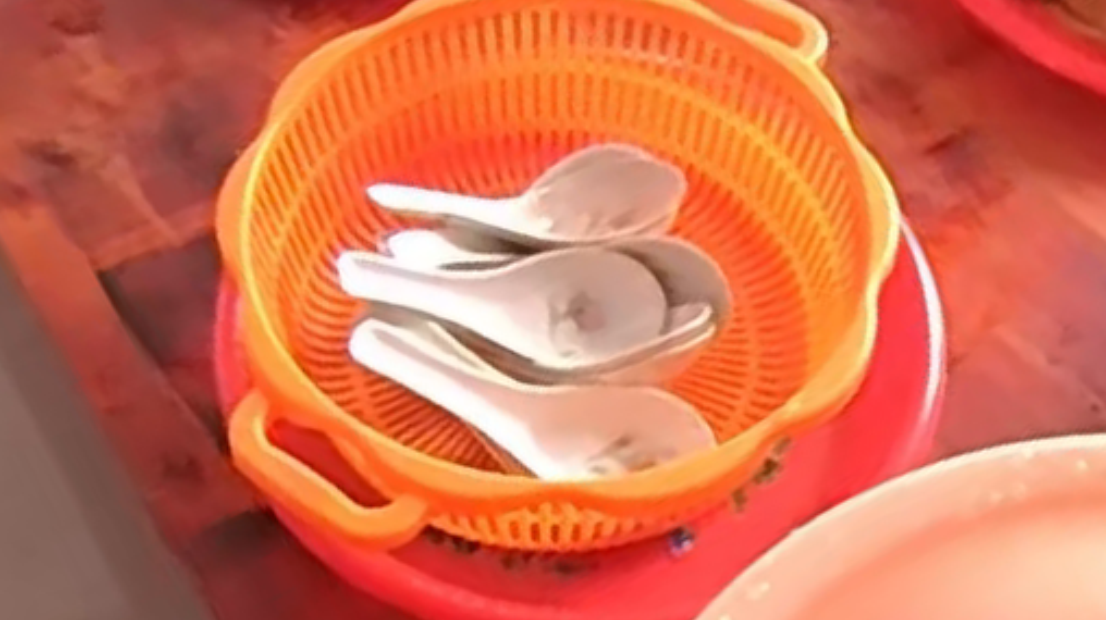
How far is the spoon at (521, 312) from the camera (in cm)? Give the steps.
Edge pixels: (345, 294), (661, 286)
True span across the view: about 11.2 cm
Span in the image = sqrt((661 - 345)^2 + (294 - 286)^2) = 316 px
Focal length: about 1510 px
Distance = focal length * true span / span in the image = 1510 * 11.2 / 316 = 53.5 cm
